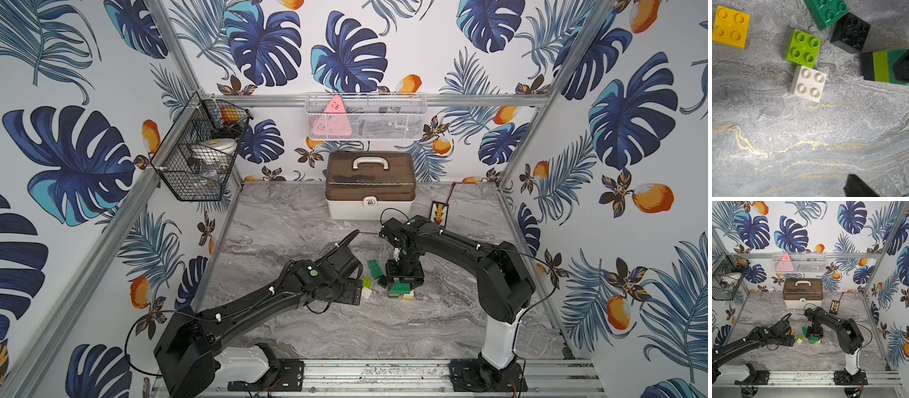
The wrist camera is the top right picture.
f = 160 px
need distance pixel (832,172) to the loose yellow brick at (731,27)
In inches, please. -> 8.2 inches
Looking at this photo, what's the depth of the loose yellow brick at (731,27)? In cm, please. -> 14.7 centimeters
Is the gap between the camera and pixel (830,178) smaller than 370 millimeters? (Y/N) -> Y
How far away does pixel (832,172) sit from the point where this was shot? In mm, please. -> 236 millimeters
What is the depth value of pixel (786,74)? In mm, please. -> 195 millimeters
